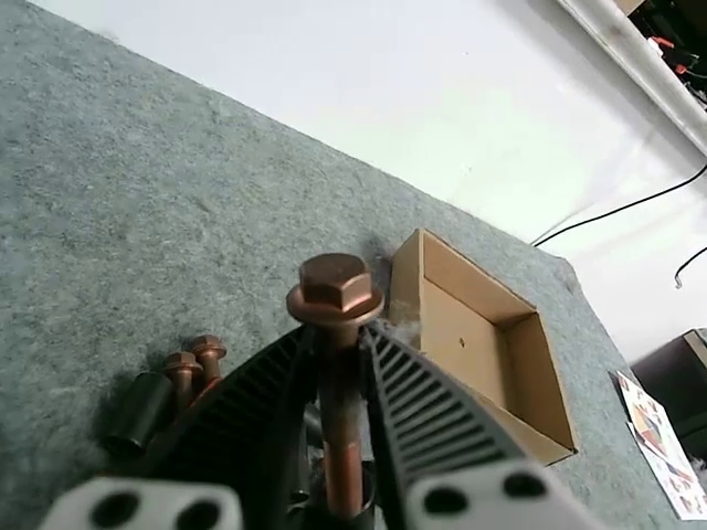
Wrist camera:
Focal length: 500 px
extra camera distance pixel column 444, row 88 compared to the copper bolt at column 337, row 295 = 0.41 metres
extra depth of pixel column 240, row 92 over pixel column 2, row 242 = 0.19 metres
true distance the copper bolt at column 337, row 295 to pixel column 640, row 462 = 0.45 metres
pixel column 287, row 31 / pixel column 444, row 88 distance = 0.17 metres
